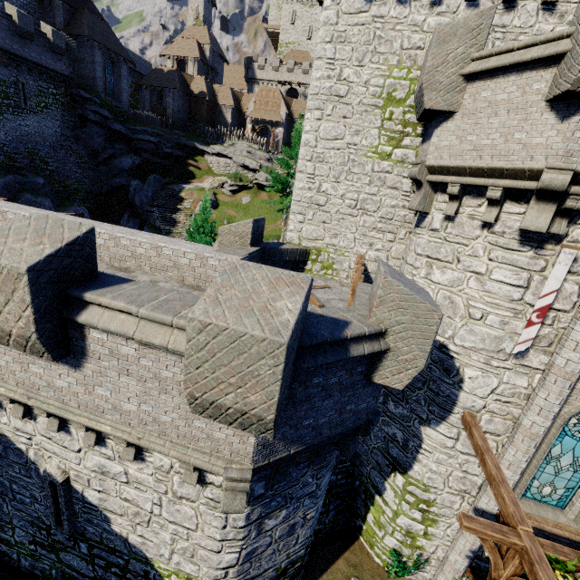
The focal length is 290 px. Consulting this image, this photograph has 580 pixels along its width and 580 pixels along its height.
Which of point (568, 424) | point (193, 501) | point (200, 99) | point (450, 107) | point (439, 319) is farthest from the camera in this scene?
point (200, 99)

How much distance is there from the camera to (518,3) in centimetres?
824

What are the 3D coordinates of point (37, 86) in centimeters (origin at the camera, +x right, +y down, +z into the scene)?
(-2480, -1999, 2850)

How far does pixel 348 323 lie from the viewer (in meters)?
5.39

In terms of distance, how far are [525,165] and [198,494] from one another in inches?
403

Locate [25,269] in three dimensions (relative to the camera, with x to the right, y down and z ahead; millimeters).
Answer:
(-3875, -299, 4254)

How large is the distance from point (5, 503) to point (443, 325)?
46.0 feet

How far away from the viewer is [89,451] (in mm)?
6840

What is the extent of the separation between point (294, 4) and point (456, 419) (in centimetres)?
7831

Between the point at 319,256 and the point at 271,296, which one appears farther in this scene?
the point at 319,256

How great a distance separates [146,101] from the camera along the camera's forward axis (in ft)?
145

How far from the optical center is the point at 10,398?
640 centimetres

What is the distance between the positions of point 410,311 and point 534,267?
422 cm

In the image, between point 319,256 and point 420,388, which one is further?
point 319,256

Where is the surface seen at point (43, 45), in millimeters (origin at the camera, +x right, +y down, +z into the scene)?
(-23677, -23502, 27906)

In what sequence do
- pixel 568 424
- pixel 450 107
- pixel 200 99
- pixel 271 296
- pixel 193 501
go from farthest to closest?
pixel 200 99, pixel 568 424, pixel 450 107, pixel 193 501, pixel 271 296

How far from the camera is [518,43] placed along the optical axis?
6.40 meters

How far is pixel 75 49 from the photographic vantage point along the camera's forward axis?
3030cm

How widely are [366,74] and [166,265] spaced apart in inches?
354

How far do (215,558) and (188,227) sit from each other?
102 ft

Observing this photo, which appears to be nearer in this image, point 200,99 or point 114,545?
point 114,545

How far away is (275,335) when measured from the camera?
3.49 metres

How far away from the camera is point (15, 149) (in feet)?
90.9
